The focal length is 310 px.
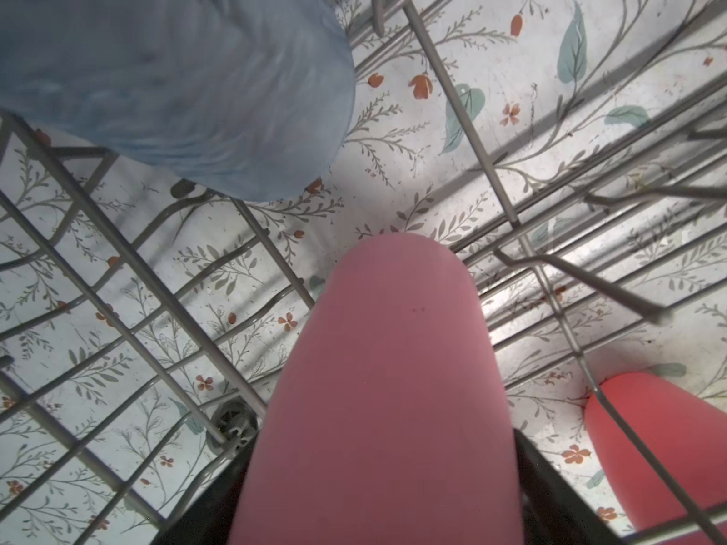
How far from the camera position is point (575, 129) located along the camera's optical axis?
15.4cm

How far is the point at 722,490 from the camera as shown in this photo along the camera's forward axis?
0.372 ft

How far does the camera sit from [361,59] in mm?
159

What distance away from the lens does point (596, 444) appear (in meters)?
0.18

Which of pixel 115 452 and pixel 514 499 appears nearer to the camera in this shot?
pixel 514 499

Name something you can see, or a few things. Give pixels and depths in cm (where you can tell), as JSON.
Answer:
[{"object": "blue cup", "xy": [163, 86], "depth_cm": 6.5}, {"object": "inverted pink cup", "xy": [393, 367]}]

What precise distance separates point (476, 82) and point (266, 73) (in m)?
0.12

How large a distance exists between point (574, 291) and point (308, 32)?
18.7 centimetres

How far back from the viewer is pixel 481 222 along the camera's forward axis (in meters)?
0.17

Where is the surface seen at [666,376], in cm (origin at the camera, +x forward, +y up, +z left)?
(18.6, -6.4, -20.0)

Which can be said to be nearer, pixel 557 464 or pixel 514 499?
pixel 514 499

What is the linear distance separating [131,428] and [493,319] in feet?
0.95

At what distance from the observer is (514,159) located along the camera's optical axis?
0.16 m

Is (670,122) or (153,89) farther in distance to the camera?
(670,122)

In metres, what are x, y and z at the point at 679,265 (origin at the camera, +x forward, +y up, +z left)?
(0.165, 0.004, -0.187)

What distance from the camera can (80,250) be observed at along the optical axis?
215 millimetres

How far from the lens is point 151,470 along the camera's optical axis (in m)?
0.27

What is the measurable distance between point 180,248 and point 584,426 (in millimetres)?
296
